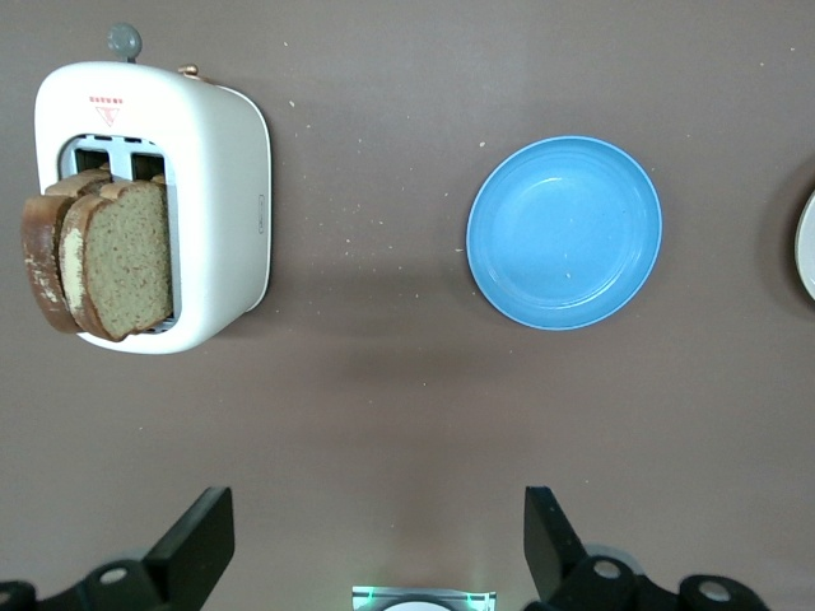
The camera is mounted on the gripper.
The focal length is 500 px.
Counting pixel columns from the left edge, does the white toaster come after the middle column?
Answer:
no
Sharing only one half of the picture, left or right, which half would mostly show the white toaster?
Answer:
left
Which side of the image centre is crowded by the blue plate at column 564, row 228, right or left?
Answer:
right
